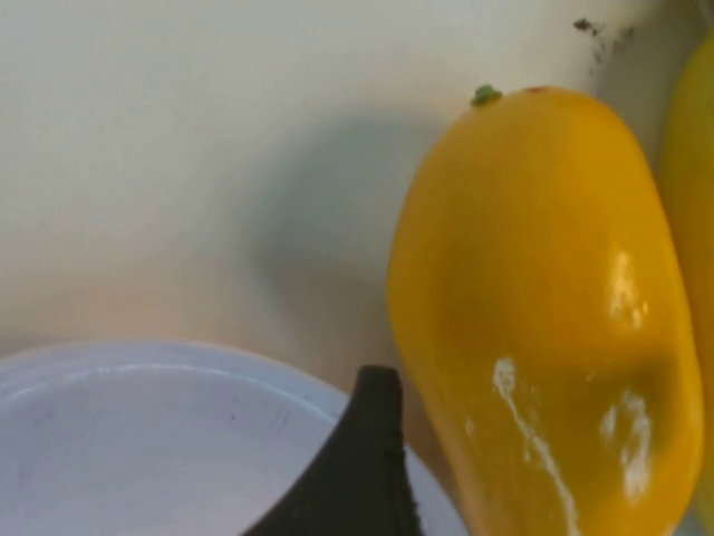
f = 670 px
1. is pixel (127, 144) further away than 13 centimetres from cam
(yes/no)
yes
2. is pixel (127, 306) further away than 40 centimetres from cam
(yes/no)
no
3. is the mango near (547, 325) further away than 6 centimetres from cam
(yes/no)
yes
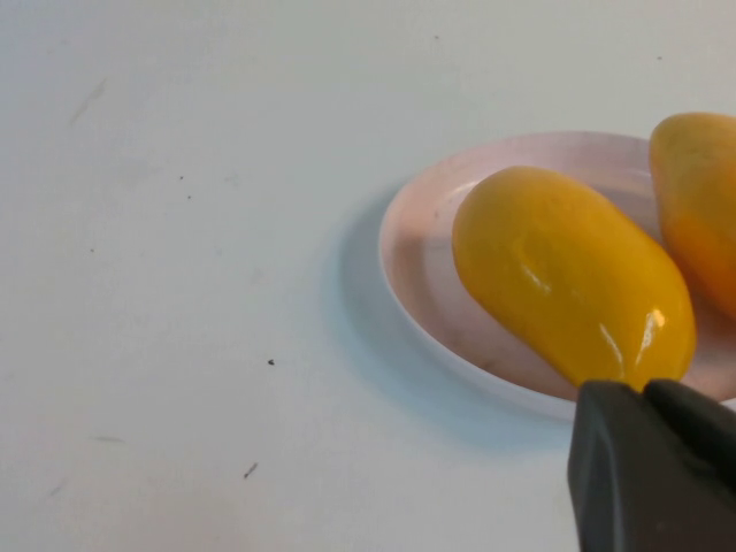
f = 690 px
4. is pixel (445, 148) further away than 20 centimetres from cam
(yes/no)
yes
5. is pixel (518, 290) further away than 50 centimetres from cam
(yes/no)
no
6. is pixel (699, 484) further away than 10 centimetres from cam
(yes/no)
no
